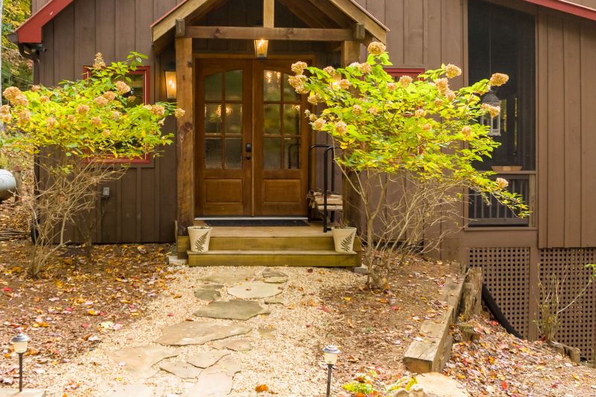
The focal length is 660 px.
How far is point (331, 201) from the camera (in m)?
7.996
